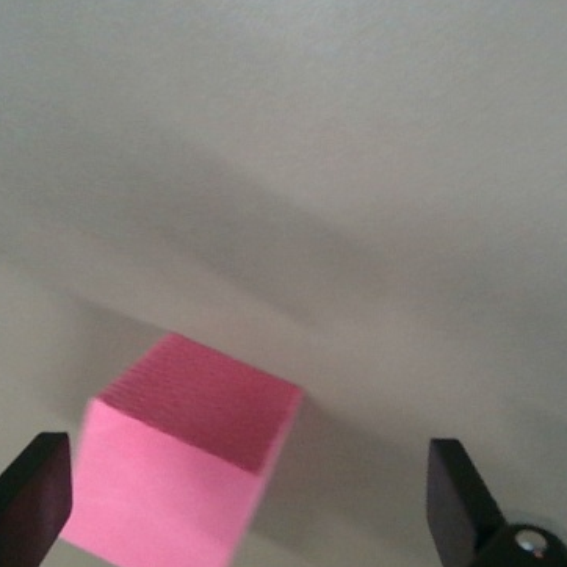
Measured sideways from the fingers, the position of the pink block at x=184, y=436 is 2.3 cm left.
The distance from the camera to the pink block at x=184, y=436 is 19.1 cm.
